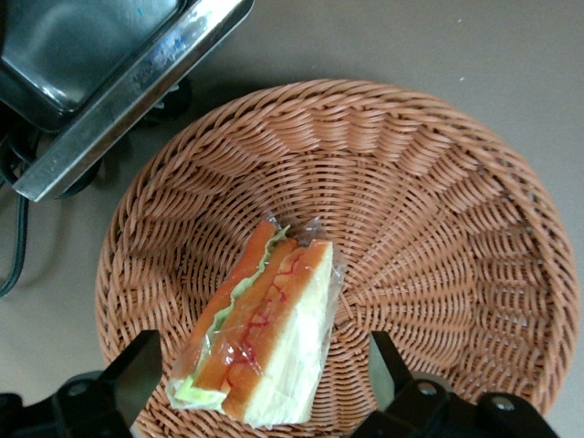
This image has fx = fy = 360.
Which way should the gripper drift, left or right, to bump into the basket at (437, 210)? Answer: Right.
Is the right half of the image free of the part of the basket at (437, 210)? Answer: No.
